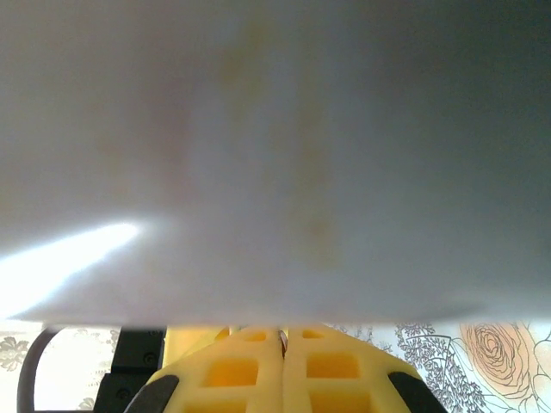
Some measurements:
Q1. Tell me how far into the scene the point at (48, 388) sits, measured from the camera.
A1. Roughly 61.4 centimetres

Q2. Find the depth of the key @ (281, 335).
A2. Roughly 7.9 centimetres

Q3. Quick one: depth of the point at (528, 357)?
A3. Roughly 11.8 centimetres

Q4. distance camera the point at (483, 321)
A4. Roughly 13.9 centimetres

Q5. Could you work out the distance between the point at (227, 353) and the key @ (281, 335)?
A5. Roughly 1.4 centimetres

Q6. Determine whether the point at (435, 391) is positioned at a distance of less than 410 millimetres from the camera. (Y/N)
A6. Y

